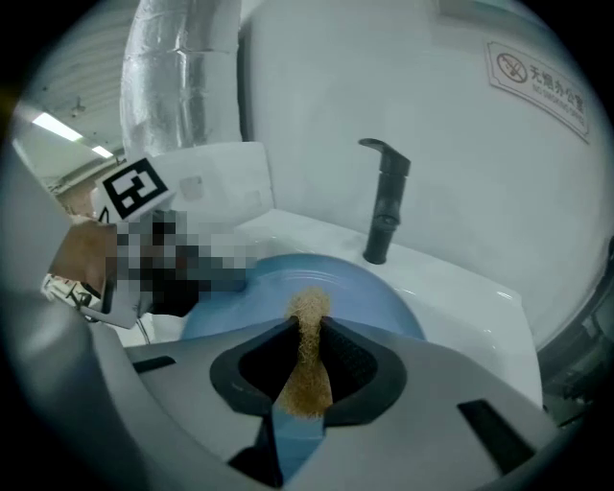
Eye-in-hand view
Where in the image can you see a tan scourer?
(309,378)
